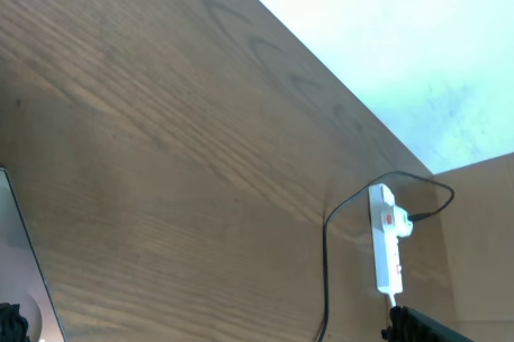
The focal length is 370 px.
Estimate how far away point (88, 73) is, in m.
0.341
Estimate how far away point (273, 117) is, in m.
0.546
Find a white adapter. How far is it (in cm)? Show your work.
Position in the image: (393, 226)
Edge pixels: (388, 188), (398, 292)
Size in pixels = √((398 − 388)² + (292 − 188)²) = 104 px
Actual size ≈ 19.8 cm
Depth = focal length × actual size / size in pixels = 370 × 19.8 / 104 = 70.4 cm
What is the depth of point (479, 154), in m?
0.979
